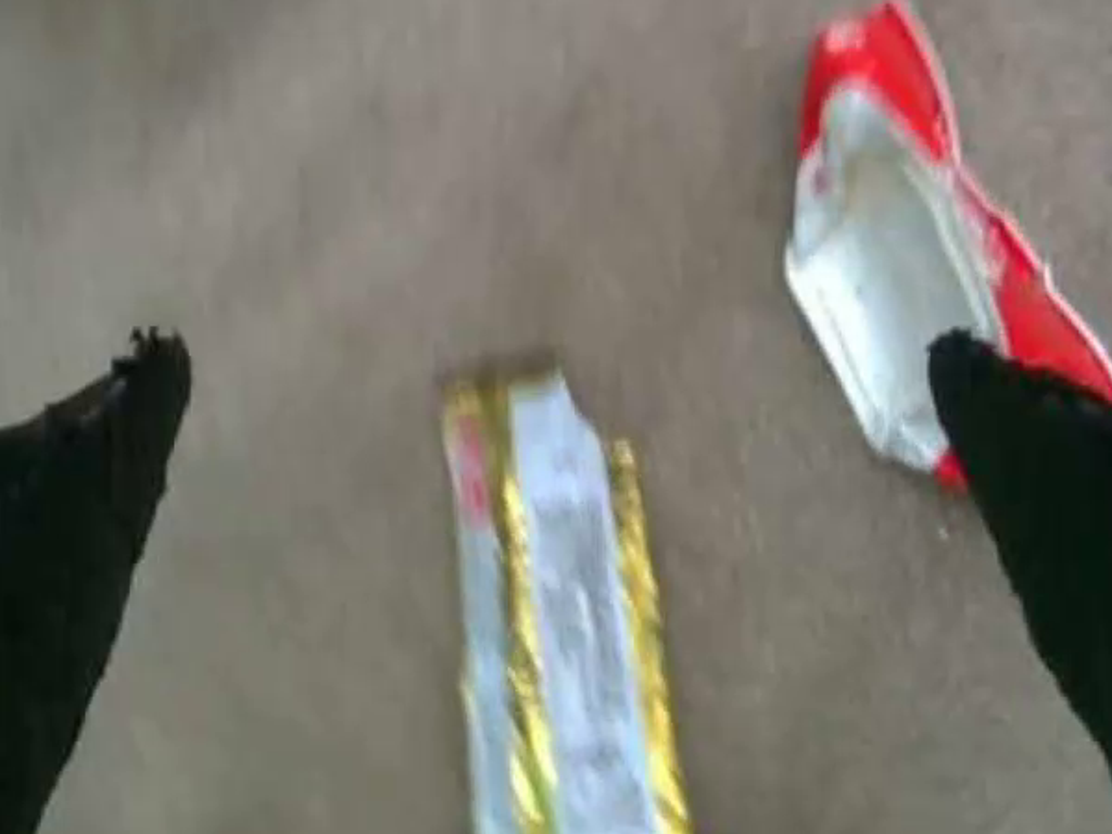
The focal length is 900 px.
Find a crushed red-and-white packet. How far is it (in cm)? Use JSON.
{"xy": [923, 243], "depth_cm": 32.3}
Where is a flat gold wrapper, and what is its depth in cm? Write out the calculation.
Location: (569, 666)
Opposite edges: (462, 670), (663, 655)
Size in pixels = √((663 − 462)² + (670 − 655)²) = 202 px
Physical size ≈ 7.5 cm
Depth = focal length × physical size / size in pixels = 900 × 7.5 / 202 = 33.4 cm
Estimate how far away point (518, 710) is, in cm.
32.5
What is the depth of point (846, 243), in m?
0.35
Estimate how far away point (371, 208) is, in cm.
39.9
